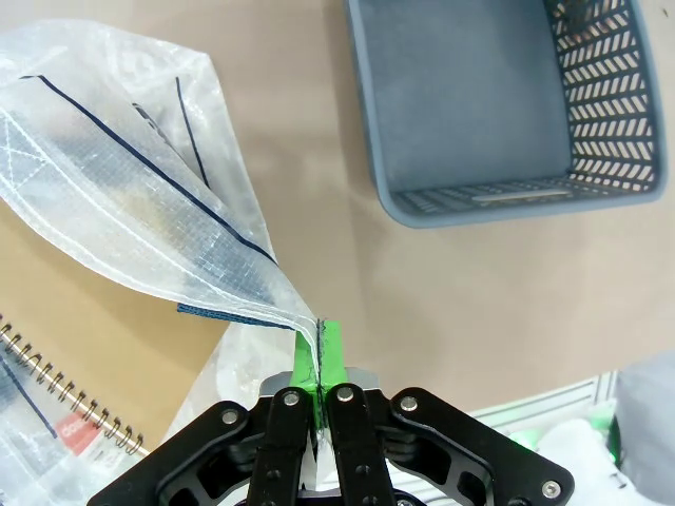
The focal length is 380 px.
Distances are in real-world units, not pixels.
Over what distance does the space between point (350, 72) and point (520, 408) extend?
1.799ft

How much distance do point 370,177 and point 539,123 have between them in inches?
7.08

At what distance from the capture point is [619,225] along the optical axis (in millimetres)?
346

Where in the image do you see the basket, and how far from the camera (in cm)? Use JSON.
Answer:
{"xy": [475, 105], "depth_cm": 32.0}

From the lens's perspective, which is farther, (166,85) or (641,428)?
(641,428)

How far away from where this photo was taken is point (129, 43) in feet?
0.885

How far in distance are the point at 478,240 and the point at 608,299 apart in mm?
193

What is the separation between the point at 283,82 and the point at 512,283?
0.291 metres

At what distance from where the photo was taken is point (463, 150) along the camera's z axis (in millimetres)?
328

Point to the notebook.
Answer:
(62, 349)

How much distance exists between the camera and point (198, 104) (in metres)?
0.298

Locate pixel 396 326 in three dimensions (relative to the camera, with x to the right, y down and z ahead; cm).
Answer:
(5.6, 6.3, 36.2)

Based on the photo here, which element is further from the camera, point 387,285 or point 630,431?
point 630,431

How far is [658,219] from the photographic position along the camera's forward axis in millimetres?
346

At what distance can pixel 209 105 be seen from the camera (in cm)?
30.0

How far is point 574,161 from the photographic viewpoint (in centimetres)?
33.0

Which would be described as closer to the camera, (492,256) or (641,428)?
(492,256)

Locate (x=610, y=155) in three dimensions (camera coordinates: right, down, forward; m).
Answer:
(0.243, -0.094, 0.271)

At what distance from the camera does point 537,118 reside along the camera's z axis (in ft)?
1.055
